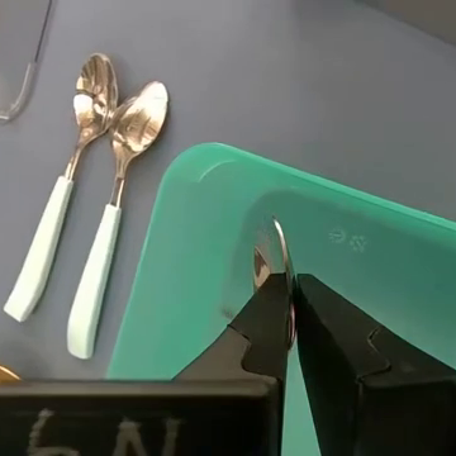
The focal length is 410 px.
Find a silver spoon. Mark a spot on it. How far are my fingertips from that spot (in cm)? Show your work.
Where the fingertips would meet: pixel (299, 295), depth ≈ 10.9 cm
Silver spoon: pixel (142, 115), depth ≈ 21.4 cm
Forward = object depth - fingertip depth = 21.4 - 10.9 = 10.5 cm
Right of the fingertips ≈ -7.1 cm
Down from the fingertips ≈ -7.5 cm
Distance = √(forward² + right² + down²) = √(10.5² + (-7.1)² + (-7.5)²) = 14.7 cm
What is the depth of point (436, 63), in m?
0.172
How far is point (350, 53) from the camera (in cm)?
18.3
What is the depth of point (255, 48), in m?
0.198
